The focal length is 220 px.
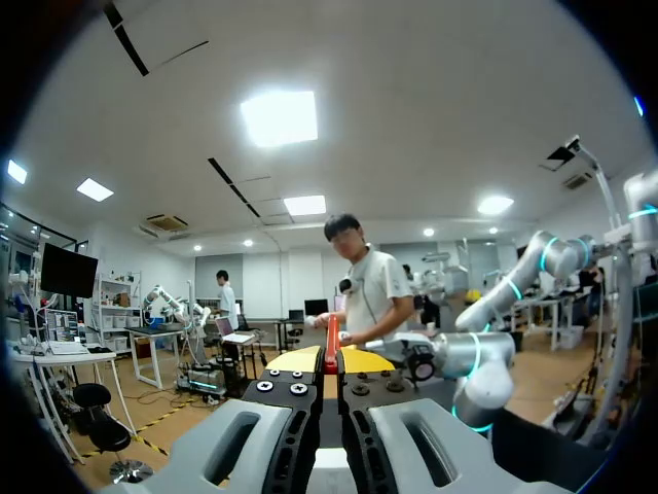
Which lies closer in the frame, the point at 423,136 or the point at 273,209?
the point at 423,136

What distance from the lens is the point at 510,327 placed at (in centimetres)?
315.8

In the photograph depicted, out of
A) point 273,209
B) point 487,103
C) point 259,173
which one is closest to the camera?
point 487,103

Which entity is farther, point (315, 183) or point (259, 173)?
point (315, 183)

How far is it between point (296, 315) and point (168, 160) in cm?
375.7

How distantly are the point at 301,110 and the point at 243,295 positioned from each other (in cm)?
475.5

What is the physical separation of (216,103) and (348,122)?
45.81 inches

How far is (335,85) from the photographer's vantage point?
1288mm

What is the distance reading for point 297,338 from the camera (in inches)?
153.07

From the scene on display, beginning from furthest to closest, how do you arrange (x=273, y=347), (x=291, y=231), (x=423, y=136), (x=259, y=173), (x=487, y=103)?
(x=273, y=347) > (x=291, y=231) > (x=259, y=173) > (x=423, y=136) > (x=487, y=103)

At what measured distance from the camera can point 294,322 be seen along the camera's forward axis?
4.193 metres

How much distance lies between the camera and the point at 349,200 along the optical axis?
129.09 inches

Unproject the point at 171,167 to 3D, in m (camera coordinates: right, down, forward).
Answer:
(-1.835, -0.983, 1.805)

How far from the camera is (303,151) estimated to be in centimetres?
207.3

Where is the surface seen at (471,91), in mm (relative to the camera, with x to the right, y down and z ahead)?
(1171, -1391, 1174)

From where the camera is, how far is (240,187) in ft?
8.422

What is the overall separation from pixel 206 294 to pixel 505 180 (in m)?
7.229

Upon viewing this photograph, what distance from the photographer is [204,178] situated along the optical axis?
2.188m

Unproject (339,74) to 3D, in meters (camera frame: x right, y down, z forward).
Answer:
(0.043, -1.298, 1.178)

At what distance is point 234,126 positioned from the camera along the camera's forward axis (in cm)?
152.6

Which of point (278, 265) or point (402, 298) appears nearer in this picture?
point (402, 298)

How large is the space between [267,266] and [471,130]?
16.413 feet

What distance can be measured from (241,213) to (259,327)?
292.9 centimetres
